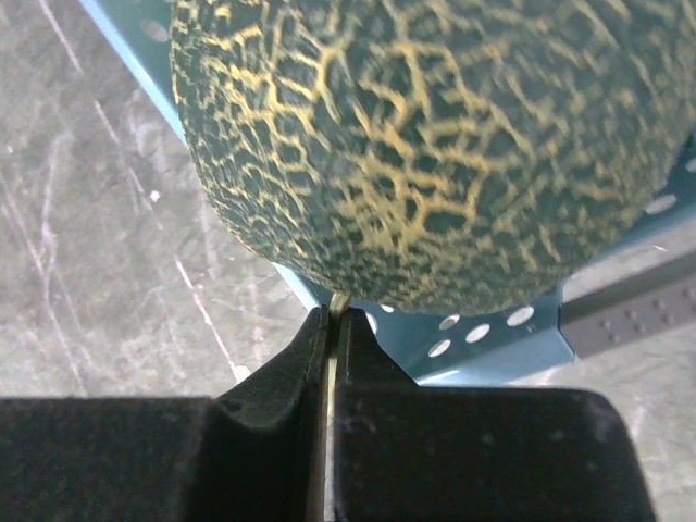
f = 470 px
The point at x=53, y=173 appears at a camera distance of 0.32m.
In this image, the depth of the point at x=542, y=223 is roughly 0.07m.
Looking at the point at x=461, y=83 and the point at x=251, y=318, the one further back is the point at x=251, y=318.
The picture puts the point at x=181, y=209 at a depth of 0.28m.
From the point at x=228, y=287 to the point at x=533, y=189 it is 0.24m.
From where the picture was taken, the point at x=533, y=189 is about 0.07m away.
